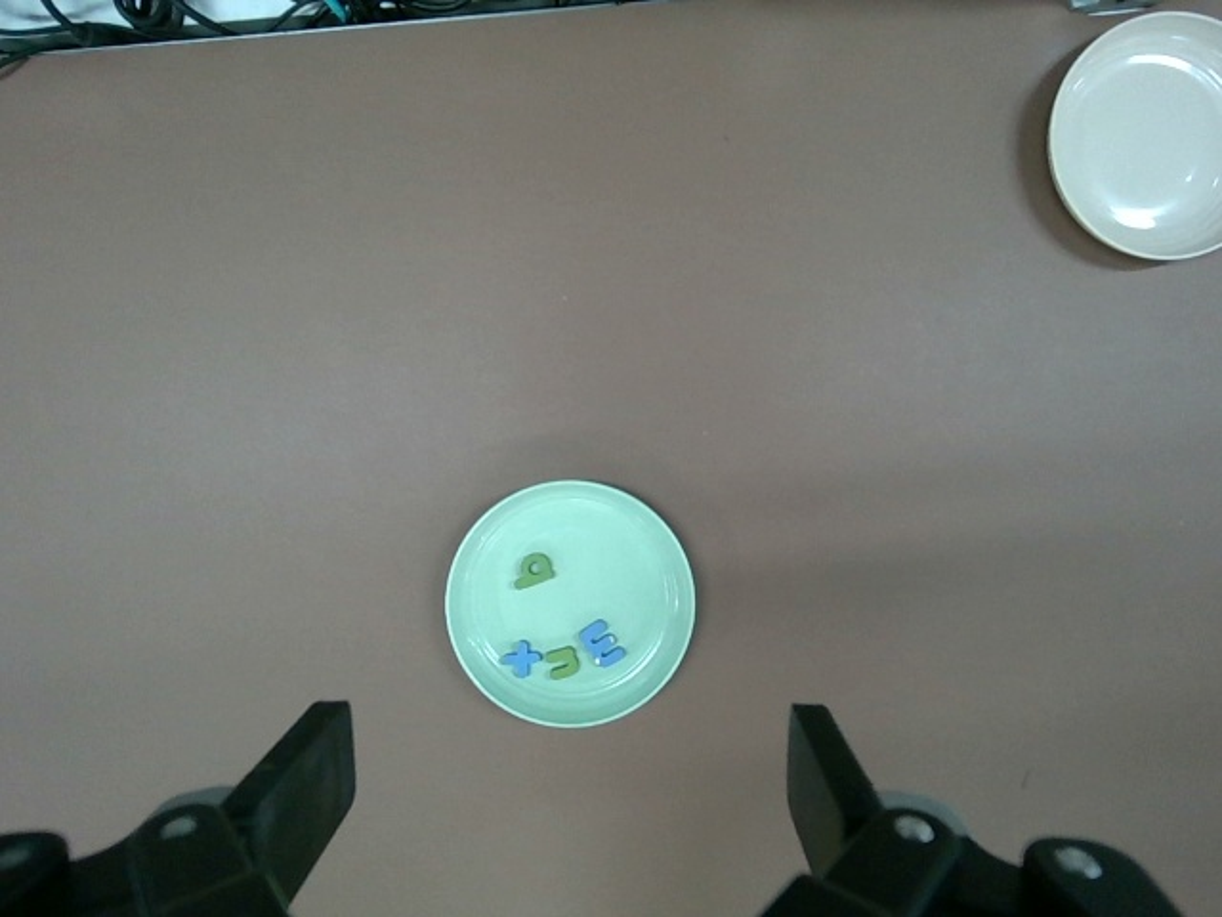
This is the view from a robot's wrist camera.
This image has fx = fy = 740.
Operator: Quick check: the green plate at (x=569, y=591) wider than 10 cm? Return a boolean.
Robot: true
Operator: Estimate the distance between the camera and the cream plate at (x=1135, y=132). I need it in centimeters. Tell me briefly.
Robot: Roughly 62.0 cm.
